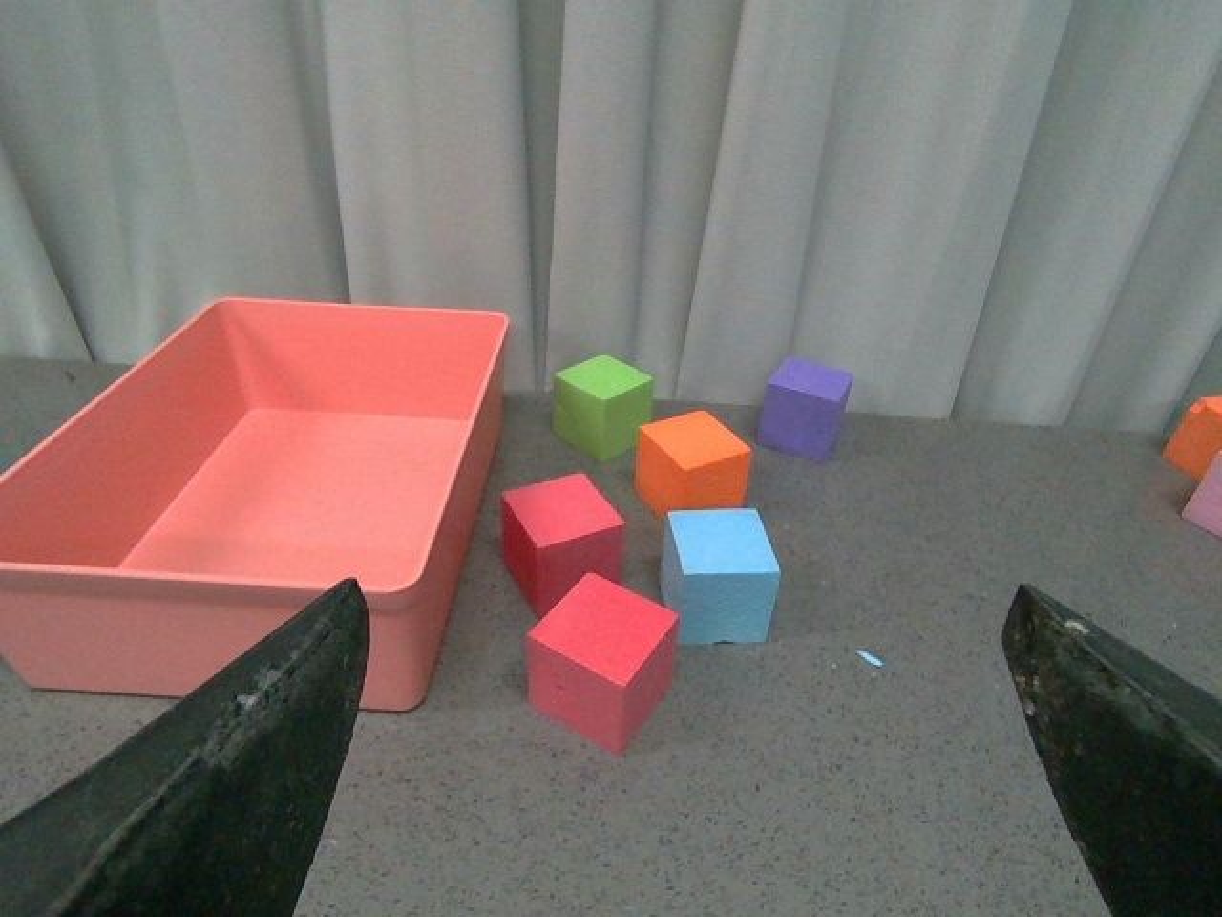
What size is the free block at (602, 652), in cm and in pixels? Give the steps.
True size ≈ 7.9 cm
Edges: (563, 722), (635, 594)
Size in pixels = √((635 − 563)² + (722 − 594)²) = 147 px
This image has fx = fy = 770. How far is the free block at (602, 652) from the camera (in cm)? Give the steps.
Distance = focal length × true size ÷ size in pixels = 770 × 7.9 ÷ 147 = 41.4 cm
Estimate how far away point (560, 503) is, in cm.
48.7
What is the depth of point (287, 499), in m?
0.57
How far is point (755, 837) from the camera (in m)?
0.37
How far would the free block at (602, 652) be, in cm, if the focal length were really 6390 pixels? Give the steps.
Distance = focal length × true size ÷ size in pixels = 6390 × 7.9 ÷ 147 = 343.4 cm
